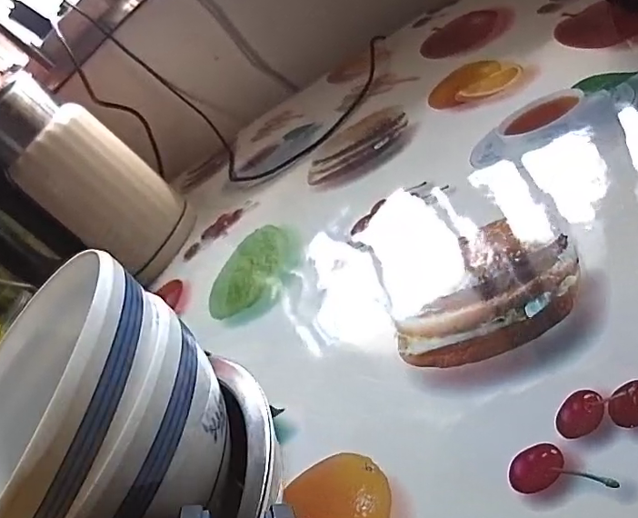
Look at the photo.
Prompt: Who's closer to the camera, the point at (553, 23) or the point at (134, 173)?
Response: the point at (553, 23)

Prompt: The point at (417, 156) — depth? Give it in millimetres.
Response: approximately 369 mm

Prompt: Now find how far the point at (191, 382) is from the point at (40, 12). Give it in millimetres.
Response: approximately 696 mm

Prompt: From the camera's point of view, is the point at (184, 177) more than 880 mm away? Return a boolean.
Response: false

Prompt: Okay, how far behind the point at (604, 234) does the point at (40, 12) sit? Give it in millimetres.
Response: approximately 400 mm

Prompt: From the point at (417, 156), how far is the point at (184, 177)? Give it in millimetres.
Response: approximately 398 mm

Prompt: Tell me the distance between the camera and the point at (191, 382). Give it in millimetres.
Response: approximately 130 mm

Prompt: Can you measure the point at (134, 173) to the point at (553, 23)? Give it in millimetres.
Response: approximately 396 mm

